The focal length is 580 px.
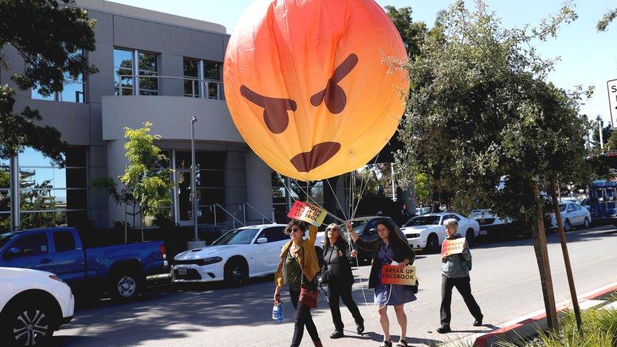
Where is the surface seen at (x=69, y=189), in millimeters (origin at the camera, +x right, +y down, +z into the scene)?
(-9136, 611, 22594)

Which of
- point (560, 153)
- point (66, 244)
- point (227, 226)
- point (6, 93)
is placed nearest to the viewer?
point (560, 153)

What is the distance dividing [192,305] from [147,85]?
14.3m

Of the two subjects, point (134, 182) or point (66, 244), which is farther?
point (134, 182)

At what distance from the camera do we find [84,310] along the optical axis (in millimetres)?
12670

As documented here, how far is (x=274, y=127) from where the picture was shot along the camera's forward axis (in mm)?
7007

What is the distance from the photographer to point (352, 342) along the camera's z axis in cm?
817

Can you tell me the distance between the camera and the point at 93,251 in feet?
43.2

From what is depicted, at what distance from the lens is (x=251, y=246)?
15.2 meters

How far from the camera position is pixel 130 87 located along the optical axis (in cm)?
2387

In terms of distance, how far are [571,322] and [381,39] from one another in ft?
13.1

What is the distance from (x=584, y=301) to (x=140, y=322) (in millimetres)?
7532

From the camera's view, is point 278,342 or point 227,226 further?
point 227,226

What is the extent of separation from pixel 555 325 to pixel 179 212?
20.4 m

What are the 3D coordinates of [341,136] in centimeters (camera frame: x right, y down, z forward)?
(39, -44, 688)

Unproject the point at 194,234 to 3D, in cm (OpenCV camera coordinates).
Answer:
(-411, 221, 2123)

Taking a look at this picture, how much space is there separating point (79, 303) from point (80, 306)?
0.44 metres

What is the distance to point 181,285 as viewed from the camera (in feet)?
51.8

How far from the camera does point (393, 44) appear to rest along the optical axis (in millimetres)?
7167

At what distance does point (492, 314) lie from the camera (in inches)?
374

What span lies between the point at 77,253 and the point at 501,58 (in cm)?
1032

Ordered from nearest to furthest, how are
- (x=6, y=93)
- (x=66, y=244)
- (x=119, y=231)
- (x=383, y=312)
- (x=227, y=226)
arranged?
(x=383, y=312), (x=66, y=244), (x=6, y=93), (x=119, y=231), (x=227, y=226)

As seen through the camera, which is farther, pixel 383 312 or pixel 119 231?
pixel 119 231
